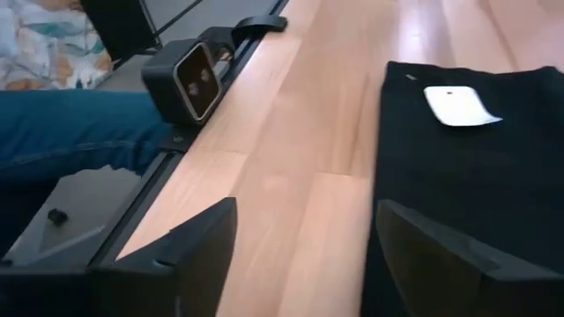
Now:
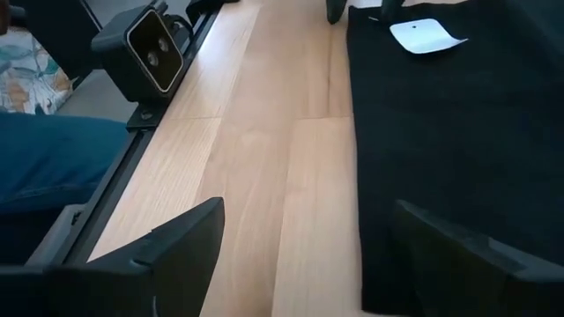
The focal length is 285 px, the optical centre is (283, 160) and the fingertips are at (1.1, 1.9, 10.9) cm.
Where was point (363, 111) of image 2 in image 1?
[385, 173]
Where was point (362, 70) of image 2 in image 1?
[392, 131]
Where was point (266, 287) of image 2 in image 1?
out of view
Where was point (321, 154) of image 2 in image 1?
[336, 213]
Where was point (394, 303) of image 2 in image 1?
out of view
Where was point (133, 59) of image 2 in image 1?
[177, 89]
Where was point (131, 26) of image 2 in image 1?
[180, 59]
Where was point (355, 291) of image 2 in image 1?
out of view
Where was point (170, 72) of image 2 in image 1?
[206, 101]
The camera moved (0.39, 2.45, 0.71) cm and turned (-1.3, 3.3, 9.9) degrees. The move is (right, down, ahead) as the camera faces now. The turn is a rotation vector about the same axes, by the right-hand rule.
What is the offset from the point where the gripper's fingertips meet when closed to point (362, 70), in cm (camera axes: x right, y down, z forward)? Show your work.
In image 1: (392, 131)
Lens distortion: small
Corrected for the turn = (392, 131) rotated by (1.3, -3.3, -9.9) degrees = (367, 108)
Shift in y = 108 − 70 = 38 px
Pixels from centre = 108 − 160 = -52 px
Depth = (focal length × move down − pixels from centre × move ahead) / shift = (285 × 2.45 − (-52) × 0.71) / 38 = (698.25 − (-36.92)) / 38 = 735.17 / 38 = 19.3 cm
Right of the camera = (x − centre x) × depth / focal length = (362 − 283) × 19.3 / 285 = 5.3 cm
Down from the camera = (y − centre y) × depth / focal length = (70 − 160) × 19.3 / 285 = -6.1 cm
Offset = (right, down, depth) − fingertips = (5.3, -6.1, 19.3) − (1.1, 1.9, 10.9) = (4.2, -8.0, 8.4) cm
If I closed now, would that point be between the fingertips? no
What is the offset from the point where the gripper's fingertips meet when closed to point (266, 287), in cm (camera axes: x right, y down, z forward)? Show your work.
In image 1: out of view, so can't triangulate
Depth ≈ 11.3 cm
Right of the camera = (x − centre x) × depth / focal length = (266 − 283) × 11.3 / 285 = -0.7 cm
Down from the camera = (y − centre y) × depth / focal length = (287 − 160) × 11.3 / 285 = 5.0 cm
Offset = (right, down, depth) − fingertips = (-0.7, 5.0, 11.3) − (1.1, 1.9, 10.9) = (-1.8, 3.1, 0.4) cm
If I closed now, would that point be between the fingertips? no
